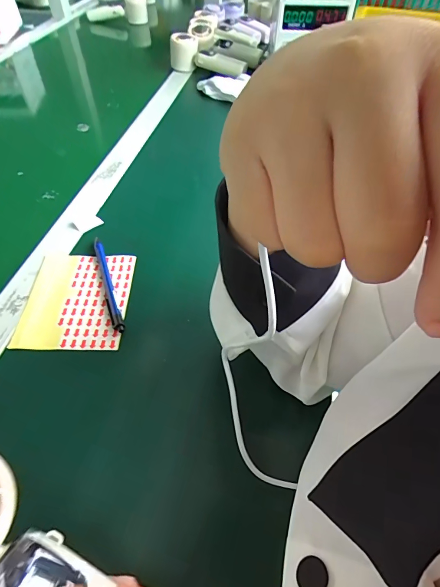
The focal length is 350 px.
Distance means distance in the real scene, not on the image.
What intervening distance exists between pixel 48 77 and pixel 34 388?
3.565 feet

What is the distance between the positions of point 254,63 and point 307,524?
2.876 ft

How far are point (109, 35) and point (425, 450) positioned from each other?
49.67 inches

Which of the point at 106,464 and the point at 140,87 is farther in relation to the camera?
the point at 140,87

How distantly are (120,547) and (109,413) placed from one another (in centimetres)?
10.0

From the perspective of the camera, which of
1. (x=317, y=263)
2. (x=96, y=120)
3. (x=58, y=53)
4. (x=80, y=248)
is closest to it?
(x=317, y=263)

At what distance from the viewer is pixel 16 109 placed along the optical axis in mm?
895

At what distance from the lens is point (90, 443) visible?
30.0cm

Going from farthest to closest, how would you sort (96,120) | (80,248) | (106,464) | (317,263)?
(96,120) > (80,248) > (106,464) > (317,263)

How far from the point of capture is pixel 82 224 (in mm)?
428

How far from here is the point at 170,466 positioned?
0.303 metres

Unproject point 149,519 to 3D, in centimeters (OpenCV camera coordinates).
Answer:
(-5.7, 18.2, 28.2)

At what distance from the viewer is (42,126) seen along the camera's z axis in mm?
984

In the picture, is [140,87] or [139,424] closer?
[139,424]

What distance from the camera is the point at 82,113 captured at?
1.162m

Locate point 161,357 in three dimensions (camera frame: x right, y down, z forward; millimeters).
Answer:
(-54, 59, 320)

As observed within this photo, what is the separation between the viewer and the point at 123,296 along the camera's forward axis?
0.363 metres

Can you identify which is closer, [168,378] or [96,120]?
[168,378]

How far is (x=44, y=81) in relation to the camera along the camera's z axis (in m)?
1.038

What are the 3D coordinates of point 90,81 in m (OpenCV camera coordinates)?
(-0.418, -0.686, 1.128)

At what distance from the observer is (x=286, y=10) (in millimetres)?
596

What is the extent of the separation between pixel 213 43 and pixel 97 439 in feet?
2.705

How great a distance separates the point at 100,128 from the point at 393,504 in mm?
1335
